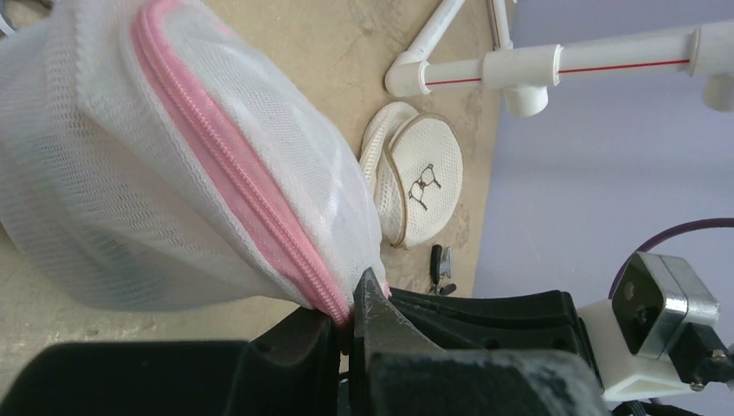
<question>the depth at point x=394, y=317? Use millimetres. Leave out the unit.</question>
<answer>96</answer>
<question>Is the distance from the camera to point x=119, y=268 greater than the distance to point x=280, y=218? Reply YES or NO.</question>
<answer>YES</answer>
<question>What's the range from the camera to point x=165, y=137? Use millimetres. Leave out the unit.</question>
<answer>95</answer>
